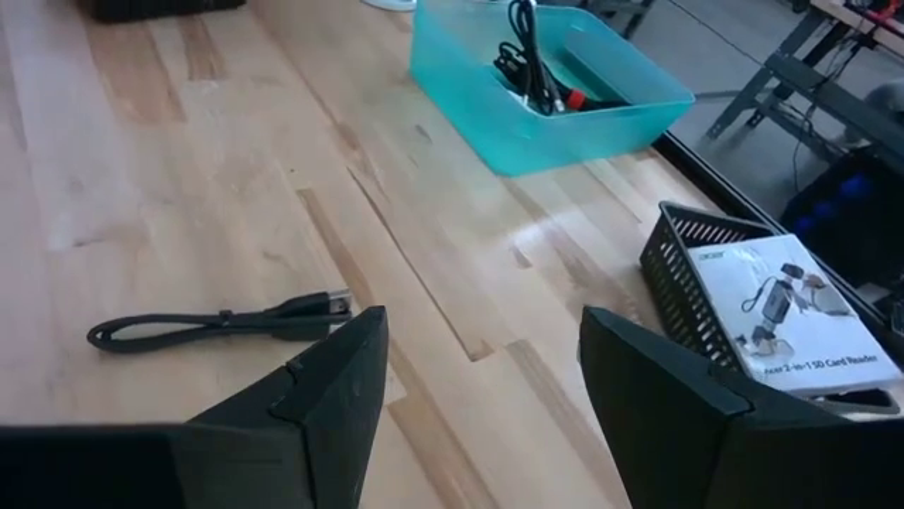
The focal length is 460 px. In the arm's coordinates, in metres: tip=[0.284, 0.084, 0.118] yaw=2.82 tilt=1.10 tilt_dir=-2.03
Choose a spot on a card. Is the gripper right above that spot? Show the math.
Card: at (791, 318)
Going straight down, the gripper lands at: (394, 488)
Offset right in the picture ~ 0.245 m
Offset up in the picture ~ 0.107 m
Picture right, in the arm's axes = (cos(yaw), sin(yaw)) = (cos(2.82), sin(2.82)) = (-0.949, 0.316)
Picture up, in the arm's axes = (-sin(yaw), cos(yaw)) = (-0.316, -0.949)
Move = offset right * picture right + offset up * picture up = 0.245 * (-0.949, 0.316) + 0.107 * (-0.316, -0.949) = (-0.266, -0.024) m
Target = tip + move = (0.284, 0.084) + (-0.266, -0.024) = (0.018, 0.060) m
Length of the move = sqrt((-0.266)**2 + (-0.024)**2) = 0.267 m
Lined up (within 0.02 m)? 0.267 >= 0.02, so no
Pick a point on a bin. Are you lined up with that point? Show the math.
Bin: at (565, 135)
Going straight down, the gripper lands at: (394, 488)
Offset right in the picture ~ 0.116 m
Offset up in the picture ~ 0.268 m
Picture right, in the arm's axes = (cos(yaw), sin(yaw)) = (cos(2.82), sin(2.82)) = (-0.949, 0.316)
Picture up, in the arm's axes = (-sin(yaw), cos(yaw)) = (-0.316, -0.949)
Move = offset right * picture right + offset up * picture up = 0.116 * (-0.949, 0.316) + 0.268 * (-0.316, -0.949) = (-0.195, -0.218) m
Target = tip + move = (0.284, 0.084) + (-0.195, -0.218) = (0.089, -0.134) m
Length of the move = sqrt((-0.195)**2 + (-0.218)**2) = 0.292 m
Lined up (within 0.02 m)? 0.292 >= 0.02, so no
